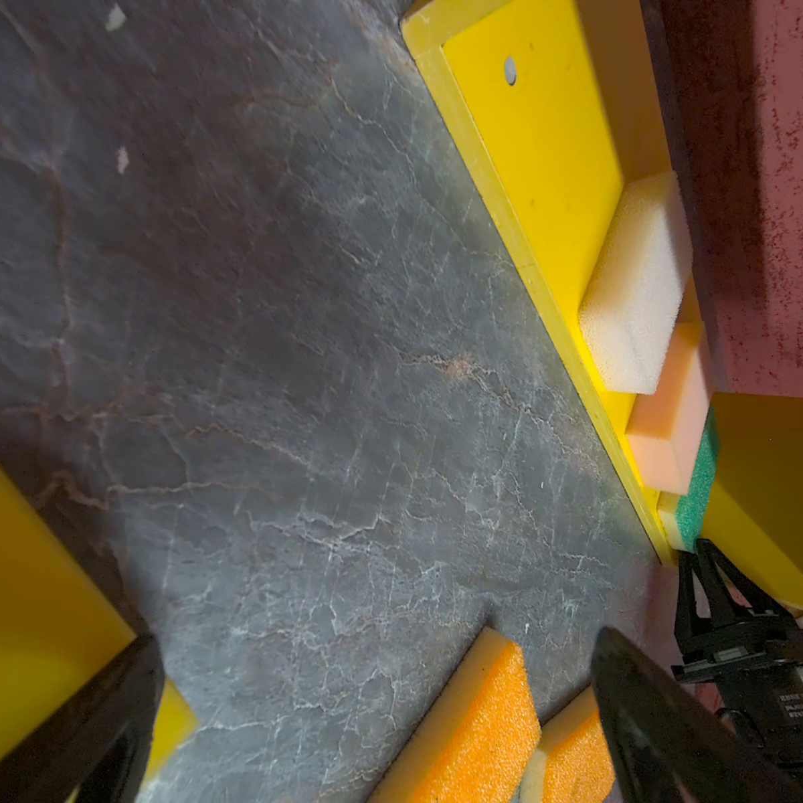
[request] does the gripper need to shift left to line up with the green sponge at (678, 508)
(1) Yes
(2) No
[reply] 2
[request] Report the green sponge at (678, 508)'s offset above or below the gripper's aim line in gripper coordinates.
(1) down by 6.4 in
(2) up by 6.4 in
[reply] 1
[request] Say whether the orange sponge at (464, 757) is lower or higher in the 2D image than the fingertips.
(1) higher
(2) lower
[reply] 2
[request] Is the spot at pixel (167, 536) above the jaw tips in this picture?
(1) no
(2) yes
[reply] 2
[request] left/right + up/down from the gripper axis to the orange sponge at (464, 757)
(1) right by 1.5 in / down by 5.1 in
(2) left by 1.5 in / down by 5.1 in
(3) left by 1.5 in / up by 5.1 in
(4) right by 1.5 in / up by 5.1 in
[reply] 1
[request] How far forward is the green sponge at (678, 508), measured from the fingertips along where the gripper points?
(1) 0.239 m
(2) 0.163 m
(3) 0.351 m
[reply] 1
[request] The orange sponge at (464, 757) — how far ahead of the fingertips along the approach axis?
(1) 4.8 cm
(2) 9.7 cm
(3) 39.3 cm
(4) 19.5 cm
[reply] 1
